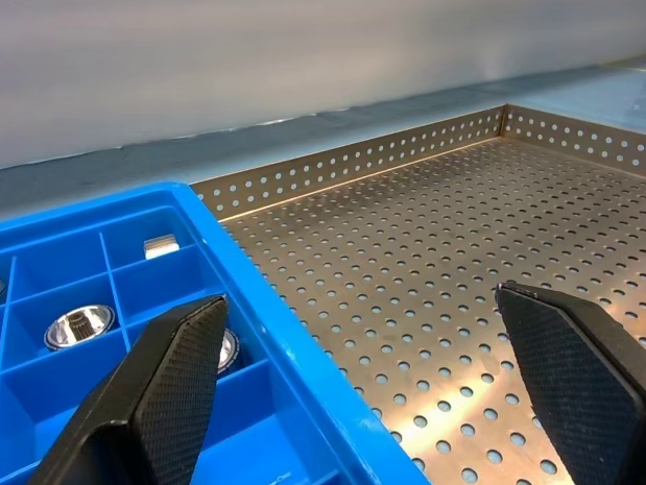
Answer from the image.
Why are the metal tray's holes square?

They're round, not square.

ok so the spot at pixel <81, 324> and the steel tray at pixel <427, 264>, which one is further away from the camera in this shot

The steel tray

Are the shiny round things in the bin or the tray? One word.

Bin

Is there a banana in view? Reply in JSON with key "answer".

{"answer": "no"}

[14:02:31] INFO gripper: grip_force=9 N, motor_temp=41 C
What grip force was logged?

9 N

